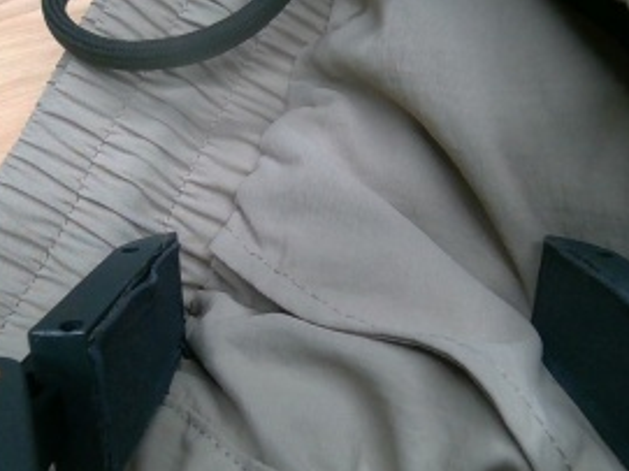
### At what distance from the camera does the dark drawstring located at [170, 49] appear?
11.0cm.

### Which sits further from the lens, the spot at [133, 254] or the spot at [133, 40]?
The spot at [133, 40].

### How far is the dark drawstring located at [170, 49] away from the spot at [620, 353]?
10.2cm.

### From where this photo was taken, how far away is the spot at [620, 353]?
7.1cm.

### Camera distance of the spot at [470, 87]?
9.7cm.

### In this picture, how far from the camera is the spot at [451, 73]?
9.8cm.

